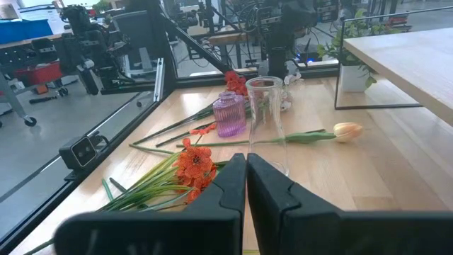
Turned upside down, would this picture show the vase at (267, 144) on the gripper's right? Answer: no
If the wrist camera were remounted upside down, on which side of the vase would the gripper show up in its photos, left or right? Answer: right
